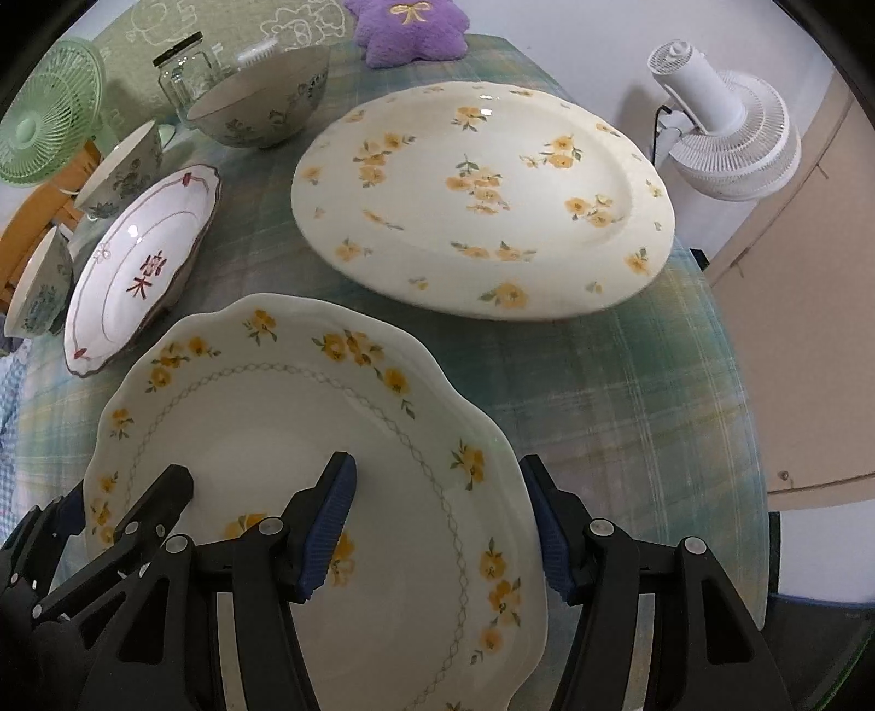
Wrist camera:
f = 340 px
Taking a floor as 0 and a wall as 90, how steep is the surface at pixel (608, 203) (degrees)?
43
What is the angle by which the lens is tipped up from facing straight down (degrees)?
22
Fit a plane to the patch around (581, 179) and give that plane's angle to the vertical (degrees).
66
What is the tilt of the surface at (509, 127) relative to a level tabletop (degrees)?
29
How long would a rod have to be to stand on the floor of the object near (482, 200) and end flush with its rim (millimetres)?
30
